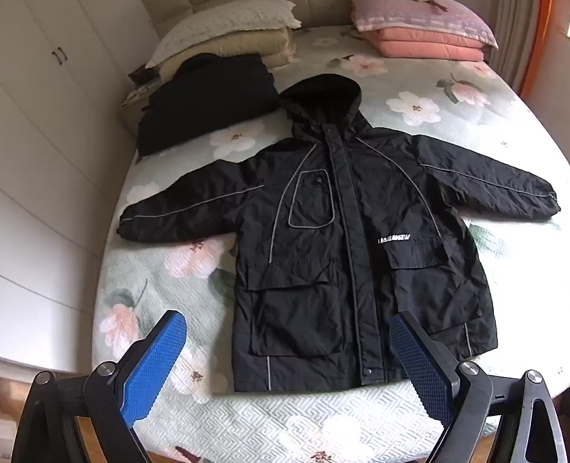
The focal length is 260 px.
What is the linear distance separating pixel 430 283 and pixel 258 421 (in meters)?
0.473

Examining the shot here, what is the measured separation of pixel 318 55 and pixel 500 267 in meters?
1.143

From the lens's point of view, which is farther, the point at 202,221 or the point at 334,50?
the point at 334,50

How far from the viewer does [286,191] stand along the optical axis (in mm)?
673

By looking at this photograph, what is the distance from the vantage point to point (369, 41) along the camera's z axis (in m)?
1.000

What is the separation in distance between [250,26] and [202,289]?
1.059m

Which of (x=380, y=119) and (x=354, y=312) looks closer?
(x=354, y=312)

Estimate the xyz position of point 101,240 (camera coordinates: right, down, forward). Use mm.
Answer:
(-1238, 50, 1435)

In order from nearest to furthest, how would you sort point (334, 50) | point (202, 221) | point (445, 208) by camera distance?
1. point (445, 208)
2. point (202, 221)
3. point (334, 50)

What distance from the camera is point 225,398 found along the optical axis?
1.565 ft

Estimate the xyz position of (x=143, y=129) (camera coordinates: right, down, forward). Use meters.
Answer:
(-0.557, -0.405, 0.857)

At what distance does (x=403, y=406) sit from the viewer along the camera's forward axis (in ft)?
1.311

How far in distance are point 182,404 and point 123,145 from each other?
6.152 ft

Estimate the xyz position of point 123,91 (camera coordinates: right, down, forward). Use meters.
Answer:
(-1.291, -1.121, 1.550)

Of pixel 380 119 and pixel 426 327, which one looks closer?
pixel 426 327

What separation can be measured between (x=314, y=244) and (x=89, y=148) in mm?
1661

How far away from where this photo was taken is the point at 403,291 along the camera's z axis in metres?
0.486

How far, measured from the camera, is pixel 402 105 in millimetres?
763

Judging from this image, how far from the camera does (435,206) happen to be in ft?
1.806

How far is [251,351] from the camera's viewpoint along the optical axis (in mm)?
492

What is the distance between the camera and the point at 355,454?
1.200 feet

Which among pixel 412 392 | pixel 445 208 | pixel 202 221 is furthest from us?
pixel 202 221

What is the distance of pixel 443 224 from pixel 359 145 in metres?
0.319
